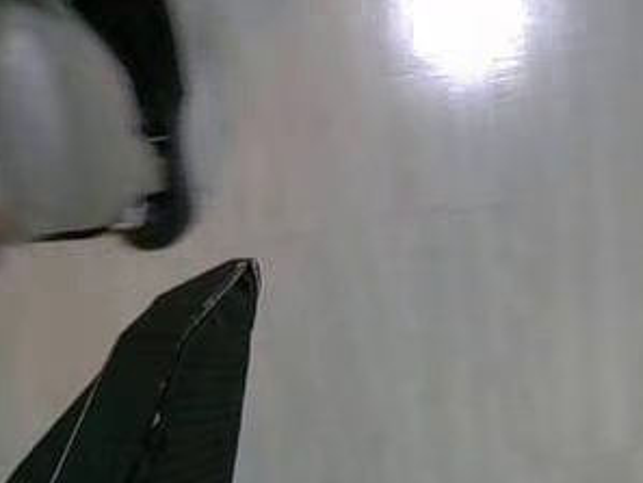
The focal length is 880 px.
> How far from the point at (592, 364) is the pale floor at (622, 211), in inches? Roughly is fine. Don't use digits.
five inches
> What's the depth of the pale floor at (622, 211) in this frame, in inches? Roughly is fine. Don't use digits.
twenty-six inches
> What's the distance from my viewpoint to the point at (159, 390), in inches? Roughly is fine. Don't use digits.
three inches
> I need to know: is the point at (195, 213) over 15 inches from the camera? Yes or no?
yes
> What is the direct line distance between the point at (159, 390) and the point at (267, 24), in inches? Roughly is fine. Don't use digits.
twenty-two inches
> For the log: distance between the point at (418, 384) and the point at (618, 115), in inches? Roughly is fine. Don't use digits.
ten inches
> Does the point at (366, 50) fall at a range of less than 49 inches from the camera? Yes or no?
yes
